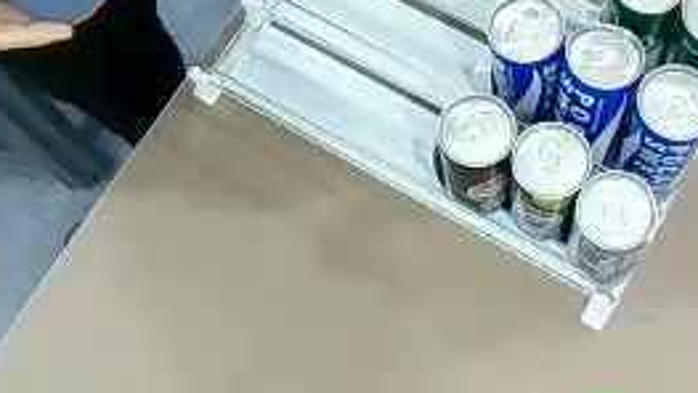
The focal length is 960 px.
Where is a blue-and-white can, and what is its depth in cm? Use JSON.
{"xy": [603, 51], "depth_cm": 59.3}
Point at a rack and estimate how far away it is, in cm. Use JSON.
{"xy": [354, 38], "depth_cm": 78.0}
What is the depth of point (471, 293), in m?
0.695
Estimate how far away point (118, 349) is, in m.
0.729
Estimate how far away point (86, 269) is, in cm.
75.9
